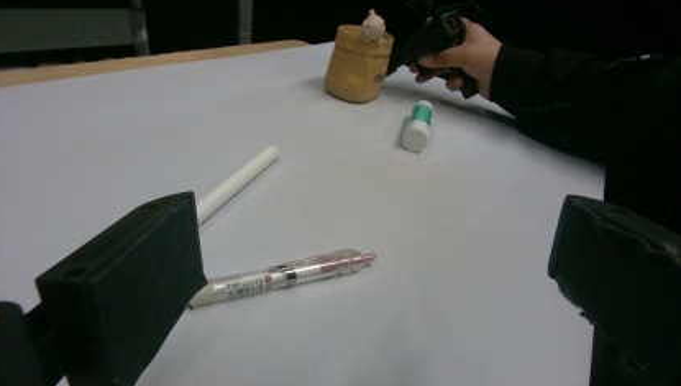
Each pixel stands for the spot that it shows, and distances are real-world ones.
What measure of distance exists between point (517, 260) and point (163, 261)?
0.246 meters

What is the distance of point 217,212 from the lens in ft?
0.785

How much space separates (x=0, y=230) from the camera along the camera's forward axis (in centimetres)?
19.6

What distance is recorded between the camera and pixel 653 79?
36.4cm

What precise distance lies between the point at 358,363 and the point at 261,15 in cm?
168.0

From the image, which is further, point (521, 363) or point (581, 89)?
point (581, 89)

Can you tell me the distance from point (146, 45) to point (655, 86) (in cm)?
192.1

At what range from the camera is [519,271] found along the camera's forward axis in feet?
0.802

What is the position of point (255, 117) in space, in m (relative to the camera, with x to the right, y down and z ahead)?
(-0.088, -0.078, 0.370)

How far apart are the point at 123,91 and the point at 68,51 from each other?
1.646 metres

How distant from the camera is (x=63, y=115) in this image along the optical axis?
30.7 cm

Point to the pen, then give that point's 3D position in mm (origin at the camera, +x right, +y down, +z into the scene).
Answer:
(289,273), at (-28, 44, 197)

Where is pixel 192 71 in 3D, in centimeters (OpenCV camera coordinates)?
(-18.5, -15.3, 44.6)

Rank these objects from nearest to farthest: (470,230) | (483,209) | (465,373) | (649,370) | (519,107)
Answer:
(649,370) < (465,373) < (470,230) < (483,209) < (519,107)

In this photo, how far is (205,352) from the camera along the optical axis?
0.528 ft

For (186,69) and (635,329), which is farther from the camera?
(186,69)

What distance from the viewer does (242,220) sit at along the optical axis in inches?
9.34

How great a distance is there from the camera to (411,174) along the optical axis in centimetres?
32.8
